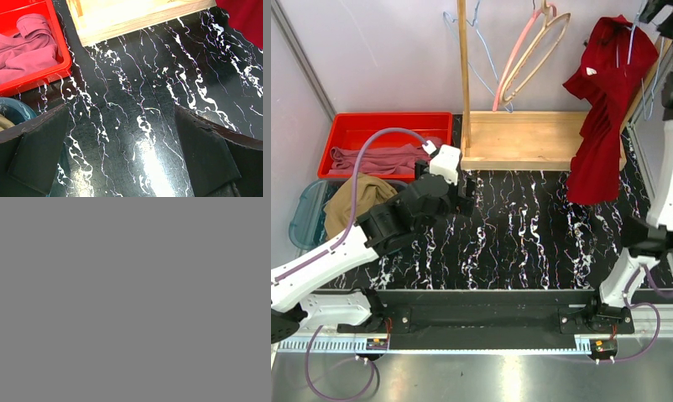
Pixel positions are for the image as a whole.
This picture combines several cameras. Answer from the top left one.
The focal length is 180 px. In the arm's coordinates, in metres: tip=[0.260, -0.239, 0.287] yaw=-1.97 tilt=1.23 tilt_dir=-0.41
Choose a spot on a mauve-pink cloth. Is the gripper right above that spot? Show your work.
Mauve-pink cloth: pixel (12, 52)
Going straight down, the gripper lands at: (120, 139)
Offset right in the picture ~ -0.267 m
Offset up in the picture ~ 0.197 m
Picture right, in the arm's axes = (cos(yaw), sin(yaw)) = (cos(-1.97), sin(-1.97)) = (-0.389, -0.921)
Picture up, in the arm's axes = (-sin(yaw), cos(yaw)) = (0.921, -0.389)
Move = offset right * picture right + offset up * picture up = -0.267 * (-0.389, -0.921) + 0.197 * (0.921, -0.389) = (0.285, 0.169) m
Goal = tip + move = (0.260, -0.239) + (0.285, 0.169) = (0.545, -0.070) m
Distance to move = sqrt(0.285**2 + 0.169**2) = 0.331 m
Lined up (within 0.02 m)? 0.331 >= 0.02, so no
